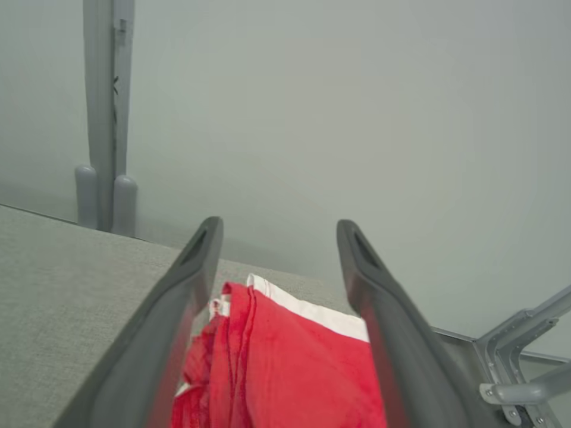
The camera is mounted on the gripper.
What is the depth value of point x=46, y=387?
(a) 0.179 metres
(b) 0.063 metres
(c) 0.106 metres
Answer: (a) 0.179 metres
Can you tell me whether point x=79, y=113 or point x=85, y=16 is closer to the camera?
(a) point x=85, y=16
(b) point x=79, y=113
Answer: (a) point x=85, y=16
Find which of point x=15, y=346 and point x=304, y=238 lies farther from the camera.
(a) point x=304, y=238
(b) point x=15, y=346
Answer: (a) point x=304, y=238
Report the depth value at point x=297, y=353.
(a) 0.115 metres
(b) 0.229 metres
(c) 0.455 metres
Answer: (b) 0.229 metres
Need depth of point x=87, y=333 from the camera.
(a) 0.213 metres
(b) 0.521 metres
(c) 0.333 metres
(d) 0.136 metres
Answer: (a) 0.213 metres
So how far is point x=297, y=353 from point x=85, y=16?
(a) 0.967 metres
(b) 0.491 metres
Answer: (b) 0.491 metres
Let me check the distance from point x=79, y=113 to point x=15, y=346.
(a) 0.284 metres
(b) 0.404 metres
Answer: (b) 0.404 metres
